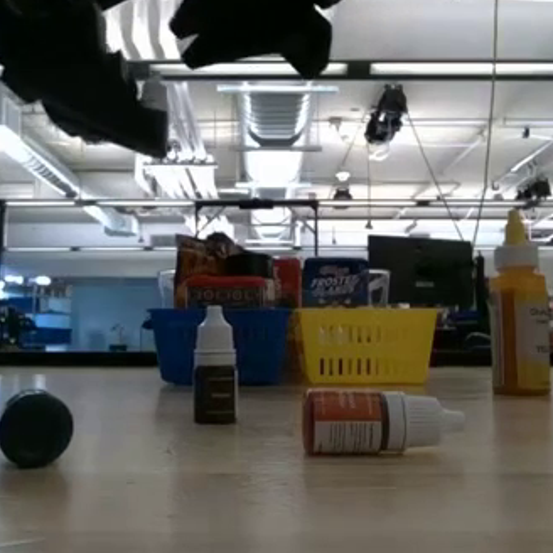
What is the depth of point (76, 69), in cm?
30.1
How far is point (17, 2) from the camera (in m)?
0.267
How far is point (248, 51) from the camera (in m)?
0.336
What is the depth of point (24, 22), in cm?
27.9
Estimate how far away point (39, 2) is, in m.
0.279
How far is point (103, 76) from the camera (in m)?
0.301
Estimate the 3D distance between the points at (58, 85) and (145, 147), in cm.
6.0
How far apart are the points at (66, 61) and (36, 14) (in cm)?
2.8
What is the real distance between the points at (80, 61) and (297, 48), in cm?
13.5
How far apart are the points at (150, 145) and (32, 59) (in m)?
0.078
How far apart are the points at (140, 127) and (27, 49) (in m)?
0.066
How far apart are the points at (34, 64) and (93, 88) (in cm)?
3.1
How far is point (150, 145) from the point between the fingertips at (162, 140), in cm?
1.3
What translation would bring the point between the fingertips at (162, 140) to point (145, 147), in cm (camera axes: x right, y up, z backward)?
-1.2, -0.2, -1.0
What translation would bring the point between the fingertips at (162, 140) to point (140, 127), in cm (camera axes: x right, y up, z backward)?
-0.9, 0.3, 1.6
